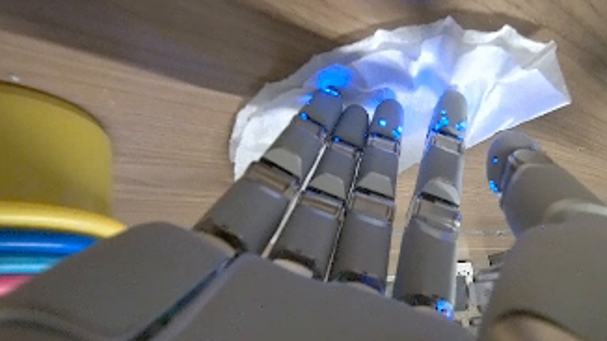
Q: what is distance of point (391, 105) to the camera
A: 0.147 m
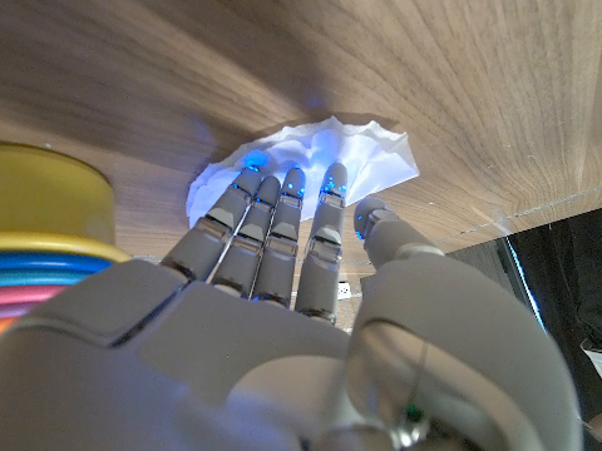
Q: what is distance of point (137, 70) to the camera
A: 0.083 m
